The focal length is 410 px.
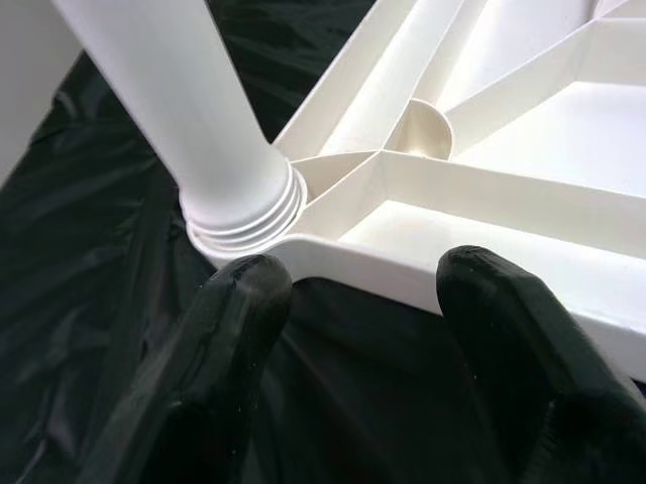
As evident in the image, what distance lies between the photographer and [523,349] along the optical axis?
64 millimetres

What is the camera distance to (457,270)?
3.54 inches

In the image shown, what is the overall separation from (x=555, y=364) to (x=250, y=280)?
0.174 ft

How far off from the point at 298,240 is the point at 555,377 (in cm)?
10.5

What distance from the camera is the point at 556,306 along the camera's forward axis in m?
0.068

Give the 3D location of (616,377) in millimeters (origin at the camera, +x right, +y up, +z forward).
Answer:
(41, -19, 57)

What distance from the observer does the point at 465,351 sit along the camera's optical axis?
0.088 metres

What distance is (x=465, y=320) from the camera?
0.085 metres

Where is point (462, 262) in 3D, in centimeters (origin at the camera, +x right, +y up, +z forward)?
(3.0, -0.5, 9.0)

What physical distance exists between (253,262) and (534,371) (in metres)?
0.057

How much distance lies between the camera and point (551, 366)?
0.058m

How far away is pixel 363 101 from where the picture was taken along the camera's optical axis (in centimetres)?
23.5

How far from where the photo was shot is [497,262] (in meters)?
0.083

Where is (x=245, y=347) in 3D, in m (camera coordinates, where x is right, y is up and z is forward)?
(-0.013, -0.018, 0.068)

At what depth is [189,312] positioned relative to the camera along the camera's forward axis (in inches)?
2.83

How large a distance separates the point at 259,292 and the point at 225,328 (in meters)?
0.014

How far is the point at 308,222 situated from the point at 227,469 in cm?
10.9
